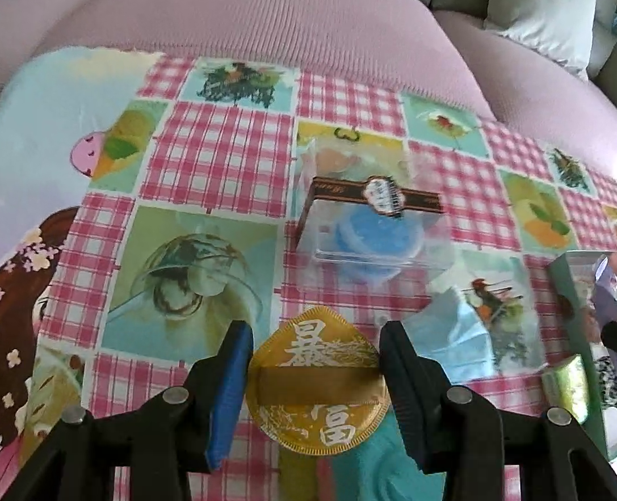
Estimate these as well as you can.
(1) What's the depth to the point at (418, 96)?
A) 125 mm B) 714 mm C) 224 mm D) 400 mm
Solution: D
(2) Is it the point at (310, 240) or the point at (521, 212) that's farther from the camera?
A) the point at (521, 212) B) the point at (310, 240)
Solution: A
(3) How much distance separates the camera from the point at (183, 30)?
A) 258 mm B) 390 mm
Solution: B
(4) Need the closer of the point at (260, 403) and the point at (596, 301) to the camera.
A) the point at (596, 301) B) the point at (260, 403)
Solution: B
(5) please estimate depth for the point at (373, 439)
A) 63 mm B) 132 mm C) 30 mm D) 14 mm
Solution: B
